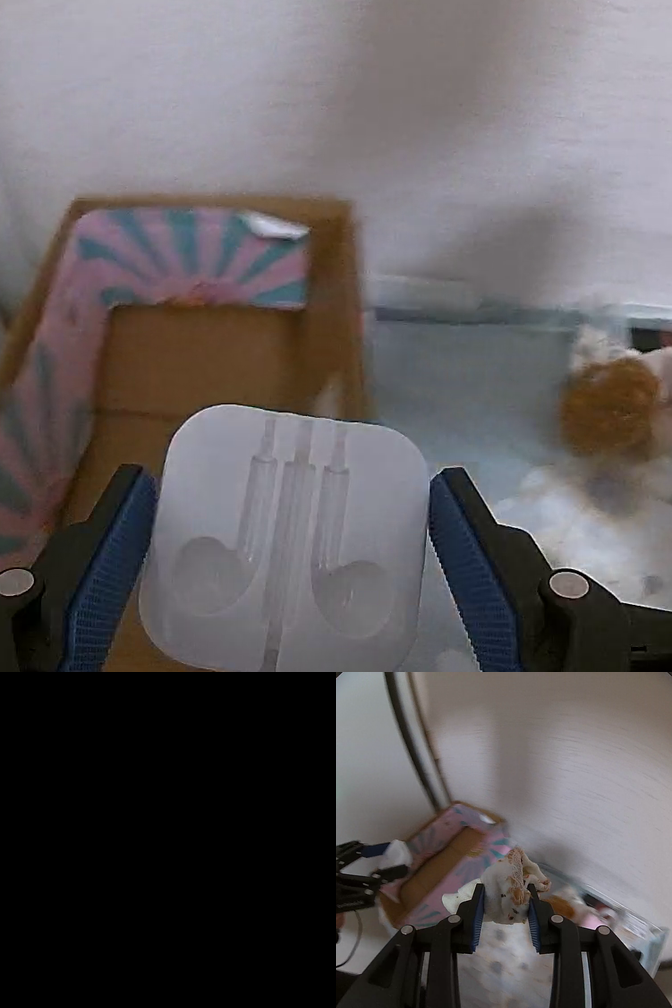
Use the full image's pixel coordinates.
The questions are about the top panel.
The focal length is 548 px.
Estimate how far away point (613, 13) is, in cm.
19.0
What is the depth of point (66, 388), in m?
0.32
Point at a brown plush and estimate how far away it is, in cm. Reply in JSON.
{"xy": [607, 407], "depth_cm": 33.1}
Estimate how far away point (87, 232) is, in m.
0.32
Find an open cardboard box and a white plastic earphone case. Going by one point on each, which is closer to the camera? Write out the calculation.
Open cardboard box: pixel (195, 363), depth ≈ 38.6 cm
White plastic earphone case: pixel (285, 546), depth ≈ 10.8 cm
Compare the depths: 10.8 < 38.6
Closer: white plastic earphone case
